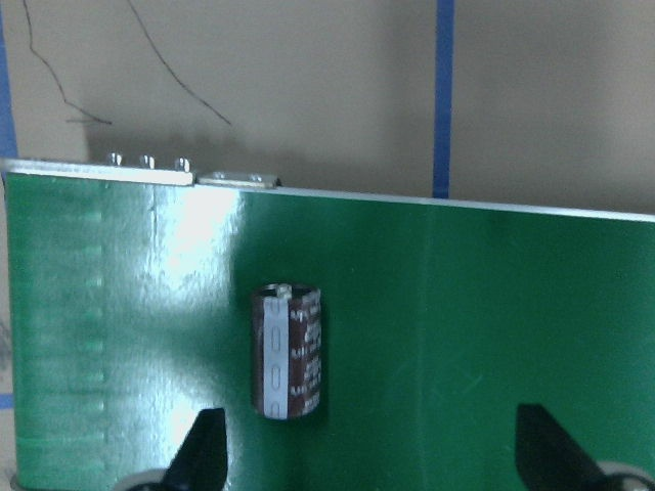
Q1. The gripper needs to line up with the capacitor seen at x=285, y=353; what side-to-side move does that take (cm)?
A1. left: 3.2

